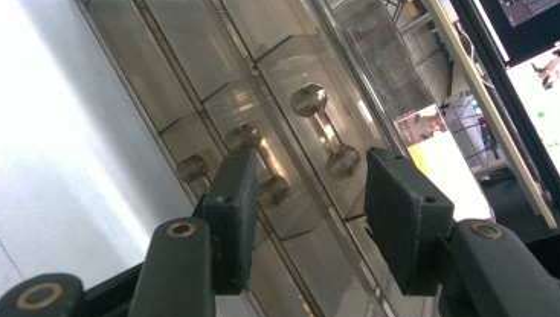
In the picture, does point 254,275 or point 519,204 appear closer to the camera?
point 254,275

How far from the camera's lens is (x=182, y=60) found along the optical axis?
0.143 metres

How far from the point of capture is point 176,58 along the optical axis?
144mm

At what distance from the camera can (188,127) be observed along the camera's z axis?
0.153 meters

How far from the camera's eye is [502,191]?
5.693 feet

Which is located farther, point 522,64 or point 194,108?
point 522,64

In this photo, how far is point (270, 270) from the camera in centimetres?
15.9

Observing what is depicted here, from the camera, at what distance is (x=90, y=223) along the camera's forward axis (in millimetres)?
131

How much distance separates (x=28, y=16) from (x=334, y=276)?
0.559 feet

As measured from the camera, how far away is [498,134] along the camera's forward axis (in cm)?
124.8

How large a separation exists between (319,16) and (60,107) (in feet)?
0.376

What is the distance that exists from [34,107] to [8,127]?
0.013 m

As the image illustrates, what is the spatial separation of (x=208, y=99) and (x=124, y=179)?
2.05 inches

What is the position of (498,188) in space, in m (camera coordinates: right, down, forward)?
(1.173, 0.160, 1.768)

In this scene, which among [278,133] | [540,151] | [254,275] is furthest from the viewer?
[540,151]

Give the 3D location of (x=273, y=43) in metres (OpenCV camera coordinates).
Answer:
(-0.002, -0.036, 0.102)

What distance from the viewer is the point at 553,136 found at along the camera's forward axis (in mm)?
1486

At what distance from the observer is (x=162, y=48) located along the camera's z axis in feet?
0.478

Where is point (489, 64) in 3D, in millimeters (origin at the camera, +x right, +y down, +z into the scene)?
(635, -285, 994)

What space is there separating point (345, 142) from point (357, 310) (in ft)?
0.244

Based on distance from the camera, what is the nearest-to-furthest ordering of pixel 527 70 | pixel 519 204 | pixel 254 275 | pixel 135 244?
pixel 135 244 < pixel 254 275 < pixel 527 70 < pixel 519 204

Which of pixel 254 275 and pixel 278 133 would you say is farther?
pixel 254 275

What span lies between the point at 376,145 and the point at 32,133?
0.127 meters
